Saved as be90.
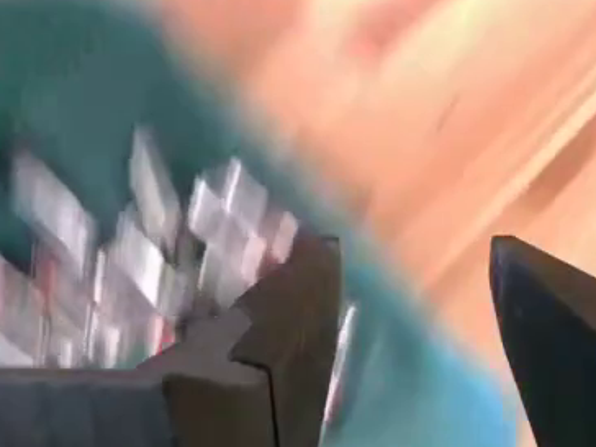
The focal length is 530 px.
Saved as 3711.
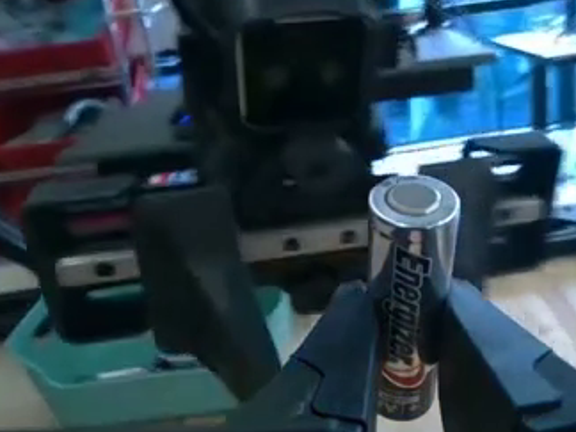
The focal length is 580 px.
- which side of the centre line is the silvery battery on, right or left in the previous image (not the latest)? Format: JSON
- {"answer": "left"}
